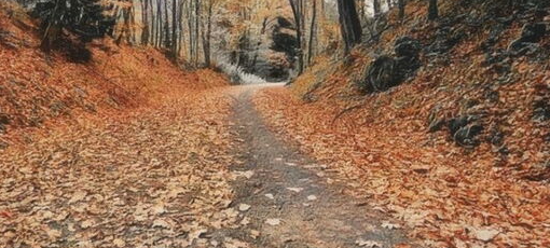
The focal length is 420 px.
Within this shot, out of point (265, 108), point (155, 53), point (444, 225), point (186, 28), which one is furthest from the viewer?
point (186, 28)

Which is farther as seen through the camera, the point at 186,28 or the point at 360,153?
the point at 186,28

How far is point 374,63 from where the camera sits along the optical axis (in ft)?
38.7

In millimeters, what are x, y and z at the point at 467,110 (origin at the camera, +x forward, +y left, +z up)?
(7831, -3231, 272)

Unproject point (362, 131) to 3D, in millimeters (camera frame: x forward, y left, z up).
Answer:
(9509, -1800, -115)

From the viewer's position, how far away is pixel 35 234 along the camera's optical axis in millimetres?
4118

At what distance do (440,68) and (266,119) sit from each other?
176 inches

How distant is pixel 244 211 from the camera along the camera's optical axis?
5033 millimetres

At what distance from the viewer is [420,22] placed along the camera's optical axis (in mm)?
13425

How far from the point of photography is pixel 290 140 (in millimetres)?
8849

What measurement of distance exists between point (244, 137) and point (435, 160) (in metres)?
3.84

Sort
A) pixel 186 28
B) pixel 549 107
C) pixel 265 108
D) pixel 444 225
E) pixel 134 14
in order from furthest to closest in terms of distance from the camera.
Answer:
pixel 186 28
pixel 134 14
pixel 265 108
pixel 549 107
pixel 444 225

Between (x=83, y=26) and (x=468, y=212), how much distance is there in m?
16.5

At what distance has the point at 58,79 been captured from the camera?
40.2 ft

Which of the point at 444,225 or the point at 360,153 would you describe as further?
the point at 360,153

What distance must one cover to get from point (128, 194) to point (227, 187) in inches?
52.4

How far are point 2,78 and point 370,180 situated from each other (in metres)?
9.14

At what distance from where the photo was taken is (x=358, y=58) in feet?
49.3

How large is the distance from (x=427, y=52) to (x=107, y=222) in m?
9.17

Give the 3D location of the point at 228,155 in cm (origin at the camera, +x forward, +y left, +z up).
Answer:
(752, 90, -55)

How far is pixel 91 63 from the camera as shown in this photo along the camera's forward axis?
1553cm

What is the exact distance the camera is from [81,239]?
411cm

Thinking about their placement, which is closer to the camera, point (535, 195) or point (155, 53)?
point (535, 195)
